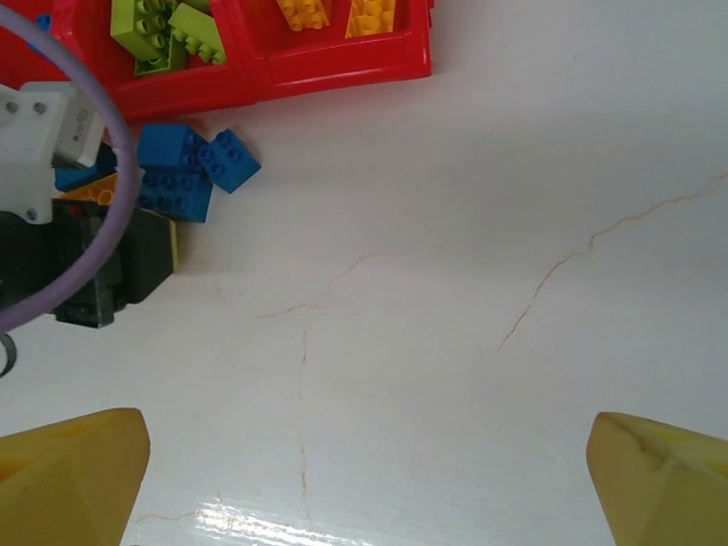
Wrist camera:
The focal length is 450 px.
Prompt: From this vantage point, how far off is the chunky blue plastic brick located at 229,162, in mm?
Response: ~313 mm

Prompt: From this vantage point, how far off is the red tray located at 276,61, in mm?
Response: ~291 mm

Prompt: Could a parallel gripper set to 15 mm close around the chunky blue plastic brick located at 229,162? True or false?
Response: false

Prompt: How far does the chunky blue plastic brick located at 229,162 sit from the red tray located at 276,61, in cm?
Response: ~7.4 cm

